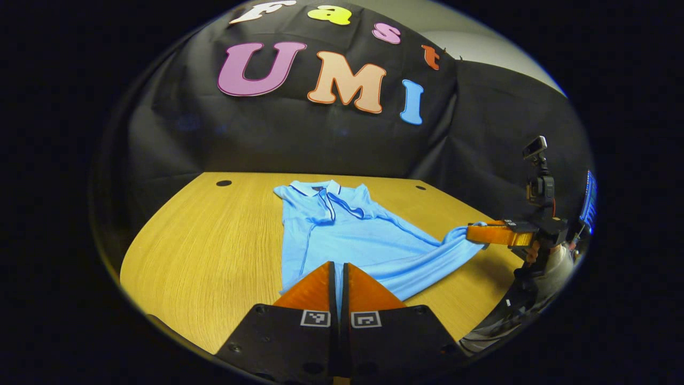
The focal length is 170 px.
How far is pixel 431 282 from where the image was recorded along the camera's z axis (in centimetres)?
17.6

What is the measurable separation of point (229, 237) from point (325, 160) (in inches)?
20.17

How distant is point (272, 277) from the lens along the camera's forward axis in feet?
0.63

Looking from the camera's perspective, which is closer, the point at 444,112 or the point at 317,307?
the point at 317,307

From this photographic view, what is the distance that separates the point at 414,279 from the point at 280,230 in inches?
9.71

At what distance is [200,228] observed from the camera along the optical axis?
0.24 meters

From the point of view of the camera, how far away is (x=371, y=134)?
68.1cm

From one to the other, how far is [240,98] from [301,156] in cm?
37.0

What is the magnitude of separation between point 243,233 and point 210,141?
49.8 cm

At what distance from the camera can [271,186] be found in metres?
0.50

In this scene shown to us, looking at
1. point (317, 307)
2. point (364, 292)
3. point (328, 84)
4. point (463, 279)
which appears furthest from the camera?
point (328, 84)

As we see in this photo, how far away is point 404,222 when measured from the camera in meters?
0.37

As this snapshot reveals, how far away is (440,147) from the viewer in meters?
0.79

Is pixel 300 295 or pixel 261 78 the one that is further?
pixel 261 78

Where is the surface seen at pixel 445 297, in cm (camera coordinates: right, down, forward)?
(15.1, 16.5, 17.2)

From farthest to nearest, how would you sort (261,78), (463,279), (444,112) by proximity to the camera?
1. (444,112)
2. (261,78)
3. (463,279)

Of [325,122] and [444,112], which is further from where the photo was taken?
[444,112]

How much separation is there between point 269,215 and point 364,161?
51.6 centimetres

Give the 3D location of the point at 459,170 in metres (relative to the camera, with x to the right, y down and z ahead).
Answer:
(0.603, -0.152, 0.720)

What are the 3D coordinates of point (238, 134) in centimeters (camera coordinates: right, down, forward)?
(-38.2, -26.2, 51.1)

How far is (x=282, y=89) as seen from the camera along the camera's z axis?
48.6 cm

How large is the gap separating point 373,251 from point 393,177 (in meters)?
0.62

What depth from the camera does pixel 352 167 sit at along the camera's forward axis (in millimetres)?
729
